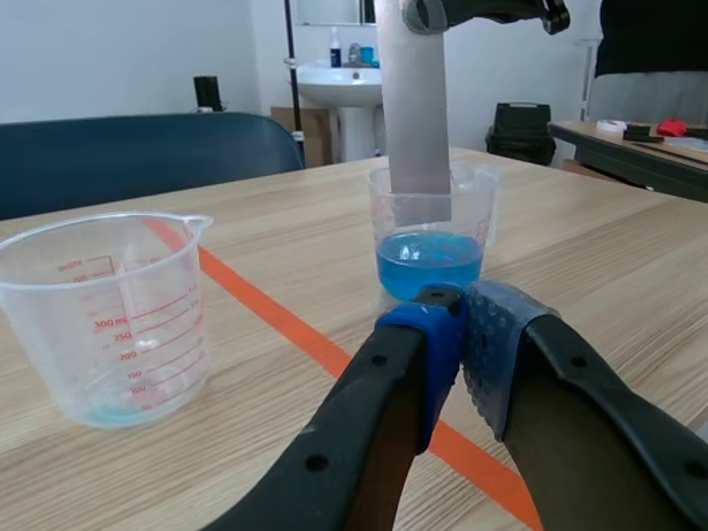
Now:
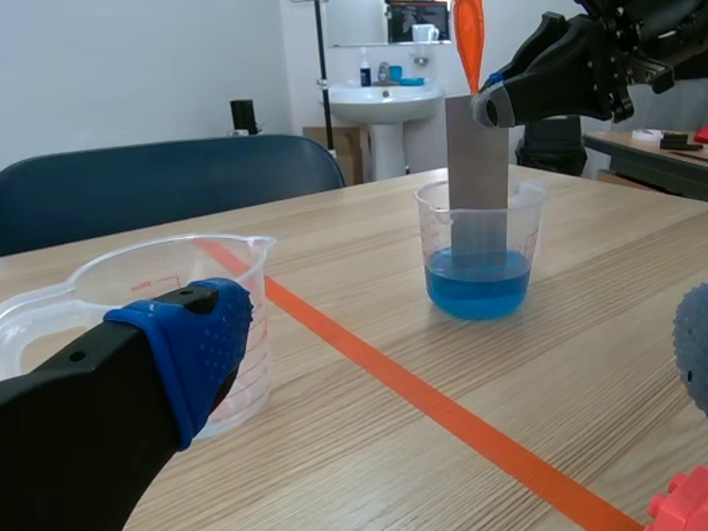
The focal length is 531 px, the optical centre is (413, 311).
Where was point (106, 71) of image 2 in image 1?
[60, 40]
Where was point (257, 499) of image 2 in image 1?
[185, 488]
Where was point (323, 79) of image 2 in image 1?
[290, 58]
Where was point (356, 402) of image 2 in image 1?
[297, 389]
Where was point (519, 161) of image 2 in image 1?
[489, 149]
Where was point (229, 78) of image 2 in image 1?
[193, 53]
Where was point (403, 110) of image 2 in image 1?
[374, 93]
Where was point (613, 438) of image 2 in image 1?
hidden
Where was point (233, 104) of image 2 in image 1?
[196, 80]
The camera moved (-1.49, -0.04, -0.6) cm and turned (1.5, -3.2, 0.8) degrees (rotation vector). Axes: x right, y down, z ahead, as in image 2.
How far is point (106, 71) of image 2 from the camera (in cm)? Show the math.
Same point in image 1: (60, 40)
Lens distortion: small
Corrected for the turn = (60, 40) rotated by (-1.5, 3.2, -0.8) degrees = (102, 71)
Parallax in x = 102 - 106 = -4 px, too small to triangulate
Estimated depth ≈ 213.8 cm
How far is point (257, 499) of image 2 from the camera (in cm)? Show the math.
Same point in image 1: (185, 488)
Lens distortion: small
Corrected for the turn = (185, 488) rotated by (-1.5, 3.2, -0.8) degrees = (220, 502)
Parallax in x = 220 - 257 = -37 px
Pixels from centre = 220 - 413 = -193 px
Depth = (focal length · move right - pixels from centre · move ahead) / parallax = (531 · (-1.49) - (-193) · (-0.6)) / (-37) = (-791.19 - 115.8) / (-37) = -906.99 / (-37) = 24.5 cm
